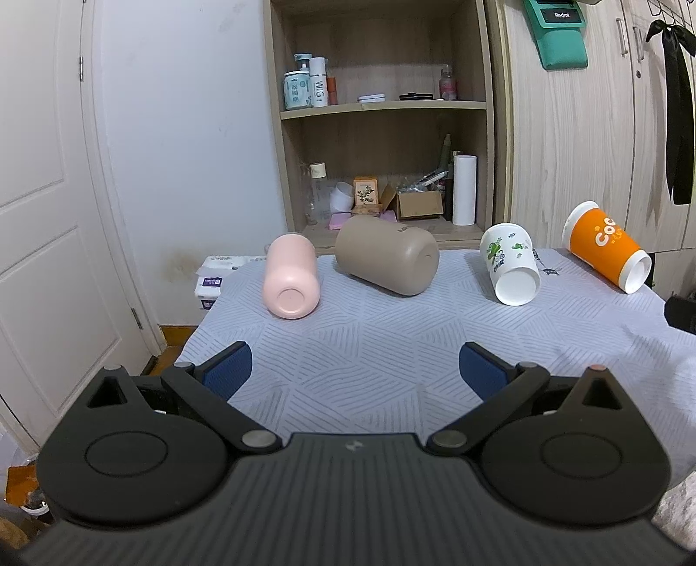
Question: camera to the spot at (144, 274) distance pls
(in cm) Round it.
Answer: 122

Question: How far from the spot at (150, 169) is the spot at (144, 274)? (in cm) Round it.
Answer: 47

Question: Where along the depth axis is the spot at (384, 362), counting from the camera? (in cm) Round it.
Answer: 27

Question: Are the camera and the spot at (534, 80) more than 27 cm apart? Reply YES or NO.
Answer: YES

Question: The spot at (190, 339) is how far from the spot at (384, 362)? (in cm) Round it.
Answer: 20

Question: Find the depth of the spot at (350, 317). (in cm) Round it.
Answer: 33

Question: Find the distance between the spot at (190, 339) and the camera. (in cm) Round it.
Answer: 31

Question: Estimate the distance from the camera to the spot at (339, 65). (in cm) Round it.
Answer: 82

